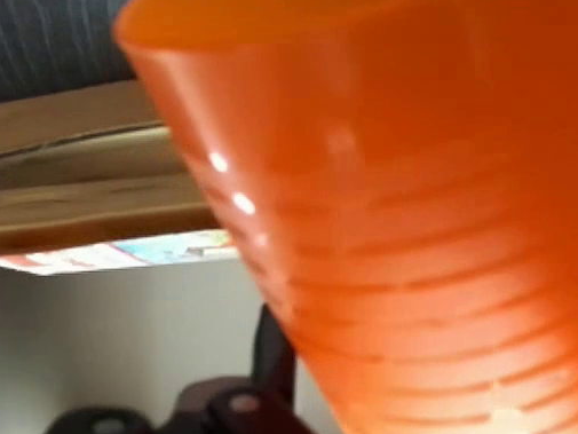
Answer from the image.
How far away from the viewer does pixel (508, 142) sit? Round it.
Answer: Approximately 9 cm.
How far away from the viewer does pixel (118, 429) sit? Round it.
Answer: Approximately 11 cm.
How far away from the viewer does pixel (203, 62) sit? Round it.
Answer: Approximately 10 cm.
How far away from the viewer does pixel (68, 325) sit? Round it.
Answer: Approximately 141 cm.
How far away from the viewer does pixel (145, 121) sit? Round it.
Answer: Approximately 28 cm.
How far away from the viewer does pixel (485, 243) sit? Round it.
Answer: Approximately 10 cm.
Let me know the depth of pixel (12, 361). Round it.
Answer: The camera is 154 cm from pixel (12, 361).
